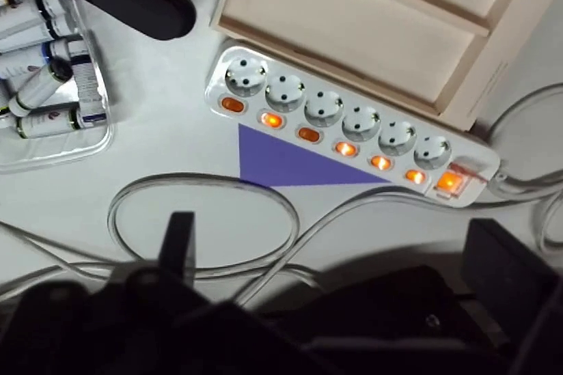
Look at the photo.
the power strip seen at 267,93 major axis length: 31 cm
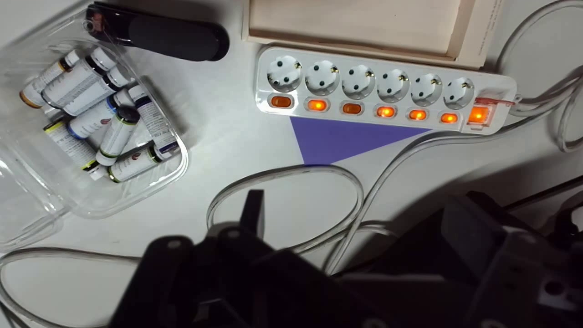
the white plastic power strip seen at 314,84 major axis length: 31 cm
